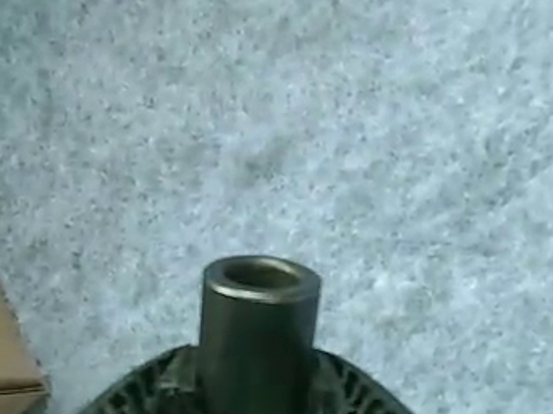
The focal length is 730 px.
How far apart, point to point, are the dark sleeve seen at (257,356) and the point at (537,308)? A rough figure will do. 6 cm
Does the dark sleeve seen at (257,356) sit beyond the 20 cm mark from the camera? No
distance from camera to the point at (291,76)? A rough figure will do. 17 cm
camera to the point at (50,107) distance pls
A rough figure will do. 20 cm
Is the point at (537,308) further away from the camera than the point at (49,211)? No
